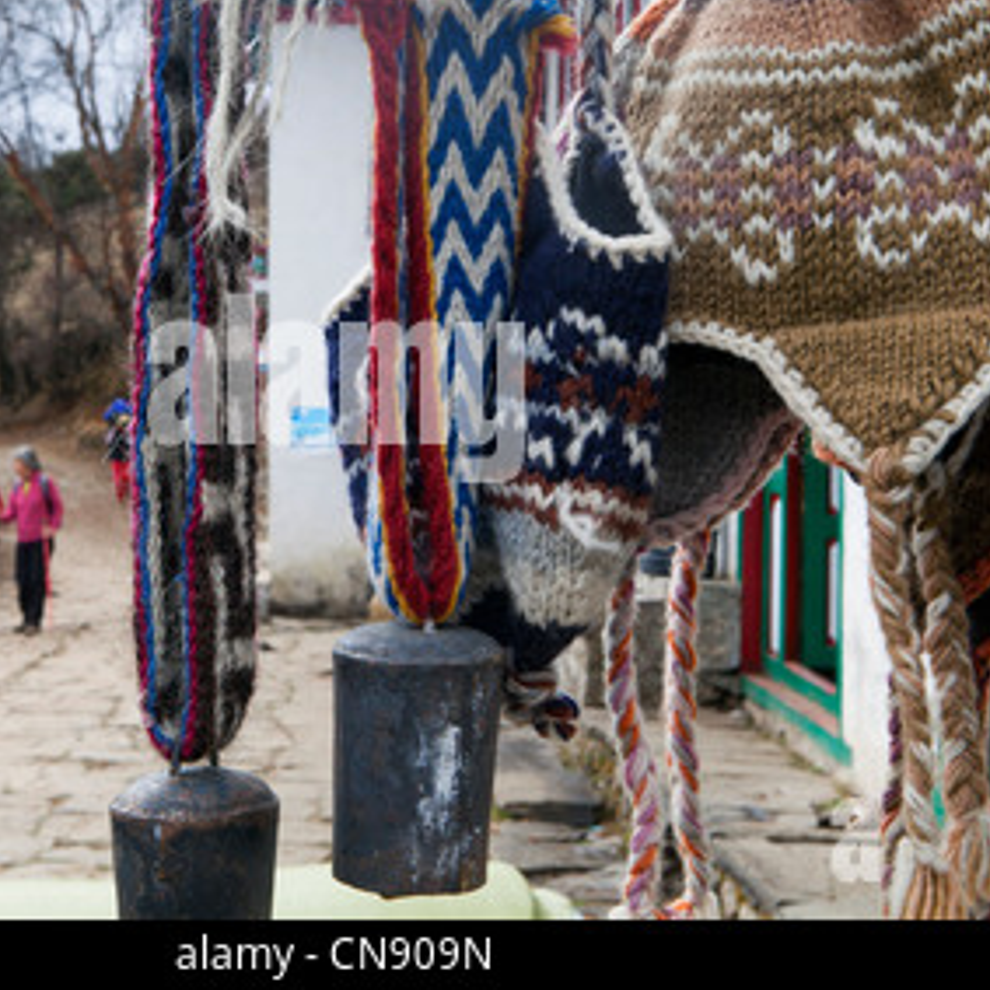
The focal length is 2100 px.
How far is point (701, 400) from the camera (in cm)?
113.5
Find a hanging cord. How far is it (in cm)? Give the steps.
Pixel: (904, 704)
Edge pixels: (883, 453), (918, 918)
Size in the image = √((918 − 883)² + (918 − 453)²) = 466 px
Actual size ≈ 23.0 cm
Depth = focal length × actual size ÷ size in the image = 2100 × 23.0 ÷ 466 = 103.6 cm
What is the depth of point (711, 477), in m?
1.142
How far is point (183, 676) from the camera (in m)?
1.006
